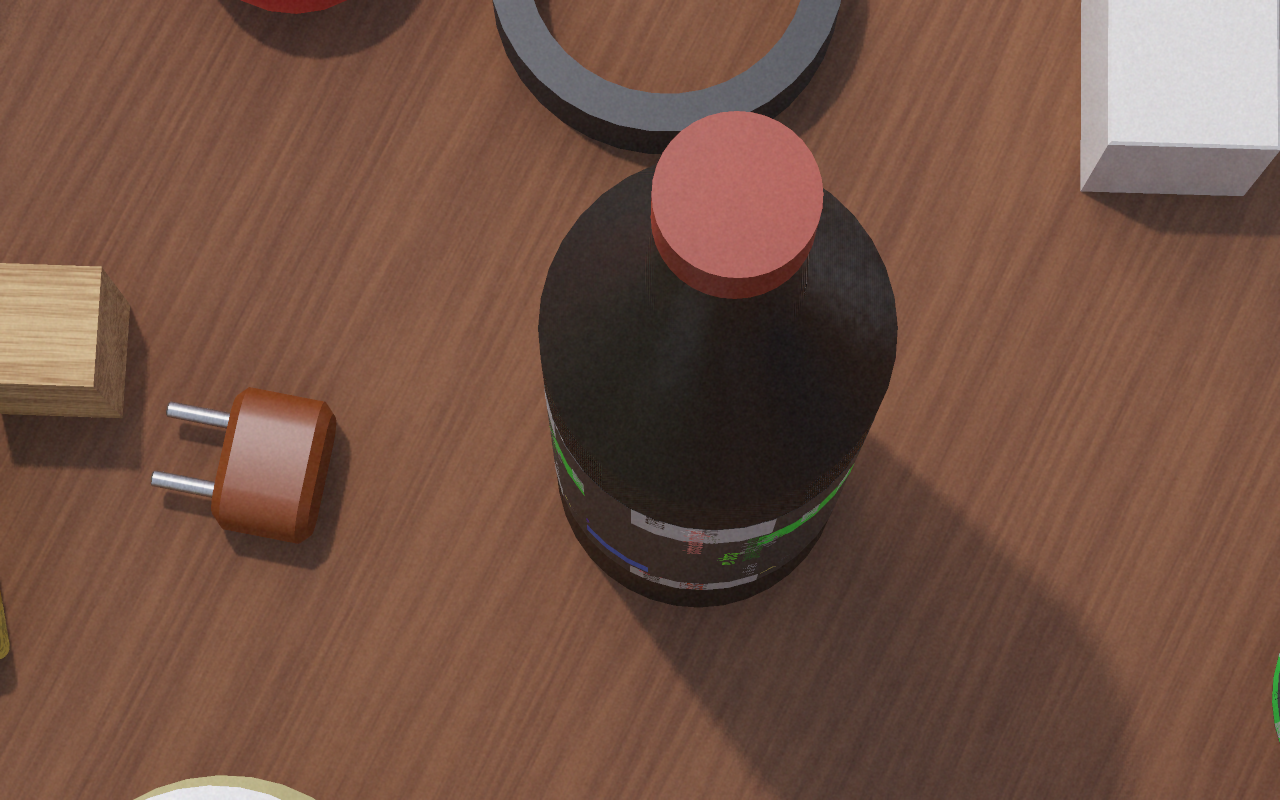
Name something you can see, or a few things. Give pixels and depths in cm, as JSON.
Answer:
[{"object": "bottle", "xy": [713, 363], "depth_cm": 60.1}, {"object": "block", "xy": [62, 341], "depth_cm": 79.2}]

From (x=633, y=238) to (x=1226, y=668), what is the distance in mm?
284

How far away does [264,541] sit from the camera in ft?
2.72

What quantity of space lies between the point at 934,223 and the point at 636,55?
3.73 inches

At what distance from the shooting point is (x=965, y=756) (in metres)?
0.82

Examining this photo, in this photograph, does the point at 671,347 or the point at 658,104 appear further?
the point at 658,104

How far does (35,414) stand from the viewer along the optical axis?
83.5 centimetres

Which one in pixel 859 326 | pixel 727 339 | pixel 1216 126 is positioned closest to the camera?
pixel 727 339

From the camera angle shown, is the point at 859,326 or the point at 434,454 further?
the point at 434,454

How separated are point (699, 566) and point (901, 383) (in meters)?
0.12

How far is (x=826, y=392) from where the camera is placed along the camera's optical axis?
2.052 feet

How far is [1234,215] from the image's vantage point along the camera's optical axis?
848mm

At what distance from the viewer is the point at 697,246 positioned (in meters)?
0.54

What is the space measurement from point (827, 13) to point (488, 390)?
13.7cm

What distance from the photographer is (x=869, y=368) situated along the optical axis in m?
0.64

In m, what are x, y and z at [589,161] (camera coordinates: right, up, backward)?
(-0.014, 0.066, -0.850)

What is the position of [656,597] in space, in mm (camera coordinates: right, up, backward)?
(4, -52, -820)

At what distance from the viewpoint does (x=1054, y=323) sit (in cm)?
84.2
